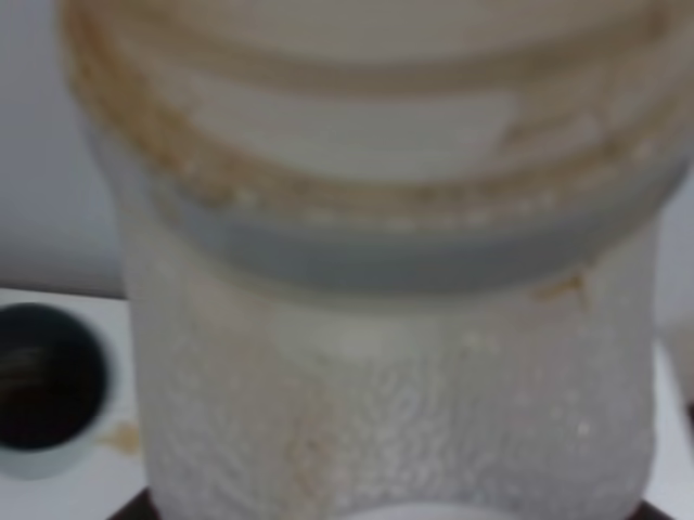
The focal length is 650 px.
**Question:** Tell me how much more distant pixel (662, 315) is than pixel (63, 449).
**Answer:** Estimated 24.9 cm.

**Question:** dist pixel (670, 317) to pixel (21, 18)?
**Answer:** About 57.8 cm.

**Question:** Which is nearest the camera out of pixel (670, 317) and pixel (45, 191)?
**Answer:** Looks like pixel (45, 191).

